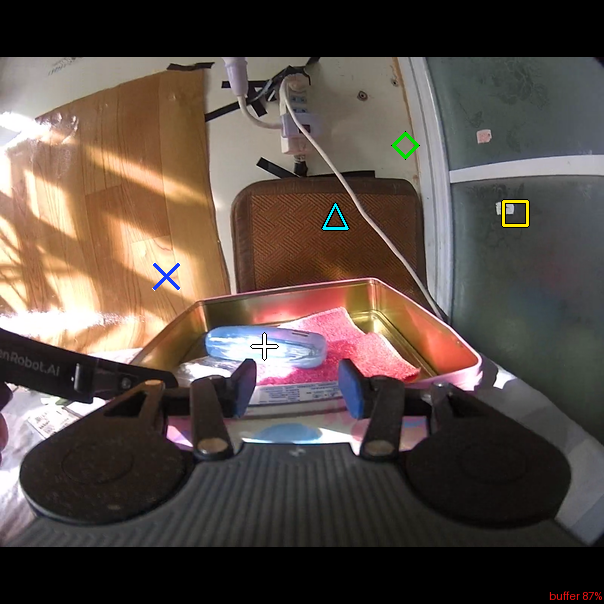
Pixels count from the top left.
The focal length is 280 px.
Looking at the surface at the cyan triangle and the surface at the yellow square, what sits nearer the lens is the surface at the yellow square.
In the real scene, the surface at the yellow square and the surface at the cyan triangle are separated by 0.30 m, point to point.
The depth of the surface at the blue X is 0.50 m.
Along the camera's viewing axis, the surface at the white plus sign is 0.30 m out.
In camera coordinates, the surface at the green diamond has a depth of 0.48 m.
